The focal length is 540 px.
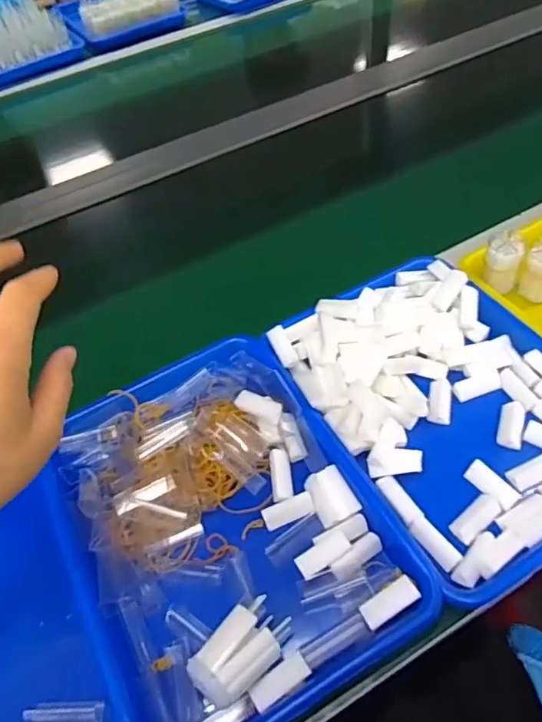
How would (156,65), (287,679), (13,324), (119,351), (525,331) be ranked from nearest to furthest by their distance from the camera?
1. (13,324)
2. (287,679)
3. (525,331)
4. (119,351)
5. (156,65)

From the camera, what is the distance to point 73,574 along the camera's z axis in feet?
1.446

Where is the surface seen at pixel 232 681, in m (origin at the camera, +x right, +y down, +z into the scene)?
(-0.025, 0.215, 0.364)

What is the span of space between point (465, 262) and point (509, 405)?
0.629 feet

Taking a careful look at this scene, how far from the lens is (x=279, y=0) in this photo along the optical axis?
4.494 ft

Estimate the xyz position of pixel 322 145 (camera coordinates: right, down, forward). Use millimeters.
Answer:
(155, -653, 1646)

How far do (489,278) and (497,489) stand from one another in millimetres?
256

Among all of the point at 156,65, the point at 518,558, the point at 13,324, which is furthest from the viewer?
the point at 156,65

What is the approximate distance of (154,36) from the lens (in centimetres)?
125.9

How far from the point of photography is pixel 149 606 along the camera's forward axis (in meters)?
0.437

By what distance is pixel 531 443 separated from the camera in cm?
50.3

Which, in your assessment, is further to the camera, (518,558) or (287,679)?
(518,558)

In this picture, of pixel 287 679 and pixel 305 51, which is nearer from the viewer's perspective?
pixel 287 679

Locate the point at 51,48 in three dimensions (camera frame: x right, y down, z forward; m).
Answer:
(-0.481, -0.683, 1.186)

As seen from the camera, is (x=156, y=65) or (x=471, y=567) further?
(x=156, y=65)

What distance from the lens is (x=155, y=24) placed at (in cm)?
124.1

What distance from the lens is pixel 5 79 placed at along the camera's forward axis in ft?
3.796

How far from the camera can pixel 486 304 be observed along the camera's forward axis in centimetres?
58.6

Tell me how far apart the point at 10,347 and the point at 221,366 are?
334 millimetres

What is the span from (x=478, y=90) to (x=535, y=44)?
223mm

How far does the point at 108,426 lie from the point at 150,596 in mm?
174

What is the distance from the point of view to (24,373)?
25.7 cm

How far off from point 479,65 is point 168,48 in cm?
127.2
